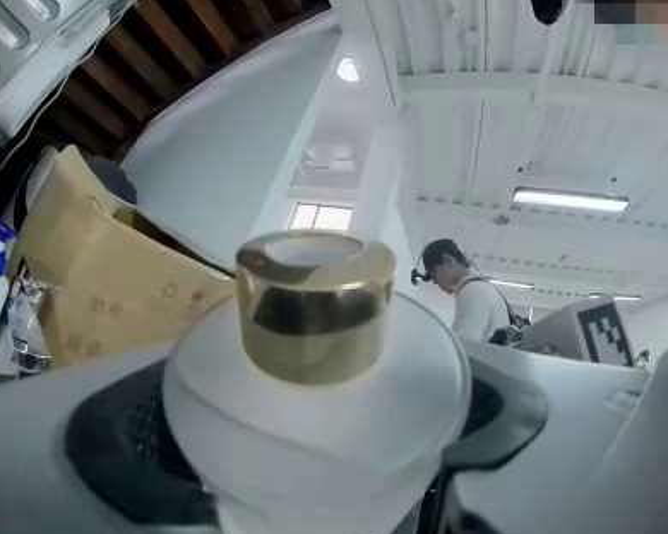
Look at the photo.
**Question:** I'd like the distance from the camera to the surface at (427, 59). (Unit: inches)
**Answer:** 56.8

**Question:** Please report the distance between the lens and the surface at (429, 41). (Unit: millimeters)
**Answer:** 1304

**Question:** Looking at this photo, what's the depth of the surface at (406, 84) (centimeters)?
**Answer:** 158.0

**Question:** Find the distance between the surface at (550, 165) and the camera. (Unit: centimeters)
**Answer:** 202.7

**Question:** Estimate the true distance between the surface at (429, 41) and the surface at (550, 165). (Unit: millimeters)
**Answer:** 1747

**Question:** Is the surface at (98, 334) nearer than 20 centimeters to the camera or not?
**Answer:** No.

